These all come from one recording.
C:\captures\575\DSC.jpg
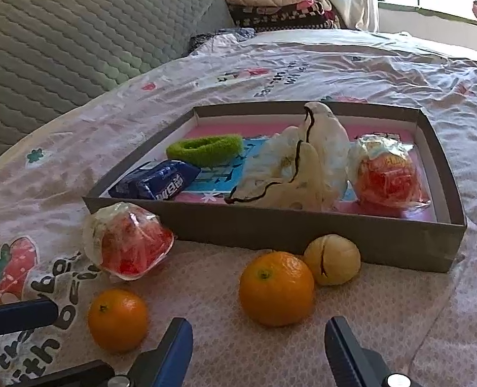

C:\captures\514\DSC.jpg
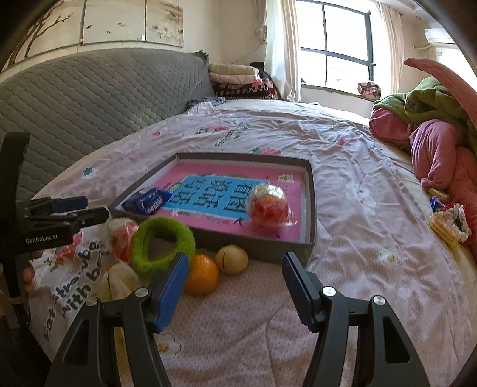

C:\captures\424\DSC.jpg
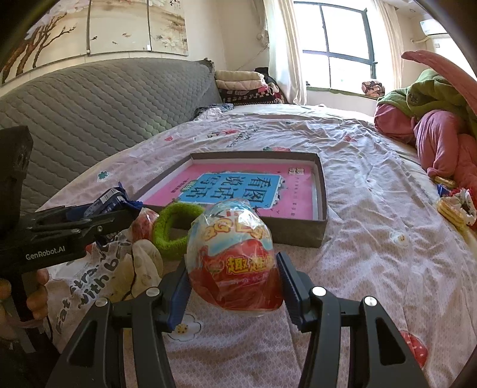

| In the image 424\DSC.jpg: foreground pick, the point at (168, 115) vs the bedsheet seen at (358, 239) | The bedsheet seen at (358, 239). |
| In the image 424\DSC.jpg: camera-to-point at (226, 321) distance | 13 centimetres. |
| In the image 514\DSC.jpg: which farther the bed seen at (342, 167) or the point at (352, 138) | The point at (352, 138). |
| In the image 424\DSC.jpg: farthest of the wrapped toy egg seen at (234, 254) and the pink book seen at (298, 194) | The pink book. |
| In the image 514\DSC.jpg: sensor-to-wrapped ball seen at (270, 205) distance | 20 centimetres. |
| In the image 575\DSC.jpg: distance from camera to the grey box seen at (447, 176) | 19 centimetres. |
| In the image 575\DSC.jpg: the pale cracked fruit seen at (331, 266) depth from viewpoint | 15 centimetres. |
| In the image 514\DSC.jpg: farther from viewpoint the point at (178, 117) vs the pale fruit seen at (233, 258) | The point at (178, 117). |
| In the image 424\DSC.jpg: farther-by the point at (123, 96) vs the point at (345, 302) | 64 centimetres. |
